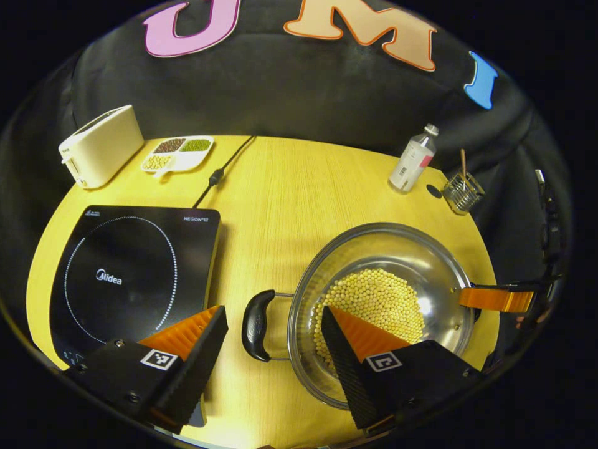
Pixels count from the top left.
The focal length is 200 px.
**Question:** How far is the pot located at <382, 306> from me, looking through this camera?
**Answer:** ~9.2 in

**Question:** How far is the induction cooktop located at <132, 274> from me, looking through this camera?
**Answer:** ~6.5 in

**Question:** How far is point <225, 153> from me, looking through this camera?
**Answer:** ~15.9 in

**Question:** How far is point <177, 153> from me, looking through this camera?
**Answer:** ~14.5 in

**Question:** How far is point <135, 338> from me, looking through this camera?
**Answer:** ~4.8 in

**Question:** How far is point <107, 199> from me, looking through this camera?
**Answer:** ~10.5 in

